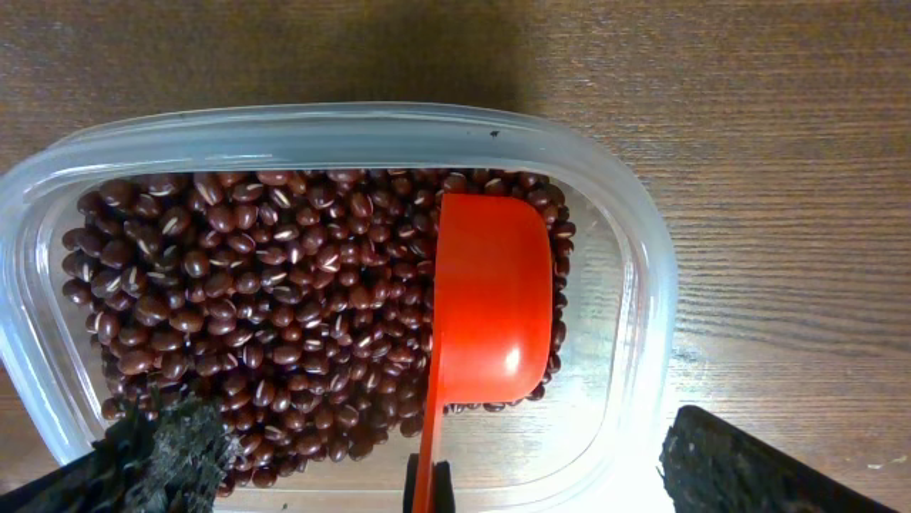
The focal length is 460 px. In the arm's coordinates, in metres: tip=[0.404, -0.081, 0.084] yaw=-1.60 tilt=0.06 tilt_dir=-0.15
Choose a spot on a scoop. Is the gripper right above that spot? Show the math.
Scoop: pixel (491, 289)
Spot straight below the gripper: (450, 365)
Error right in the image: about 0.009 m
Error up in the image: about 0.019 m
Image right, in the arm's axes = (cos(yaw), sin(yaw)) = (cos(-1.60), sin(-1.60)) = (-0.029, -1.000)
Image up, in the arm's axes = (-sin(yaw), cos(yaw)) = (1.000, -0.029)
Move = error right * image right + error up * image up = 0.009 * (-0.029, -1.000) + 0.019 * (1.000, -0.029) = (0.019, -0.010) m
Target = tip + move = (0.404, -0.081) + (0.019, -0.010) = (0.423, -0.091) m
Length of the move = sqrt(0.019^2 + (-0.010)^2) = 0.021 m
Lined up (within 0.02 m)? 0.021 >= 0.02, so no
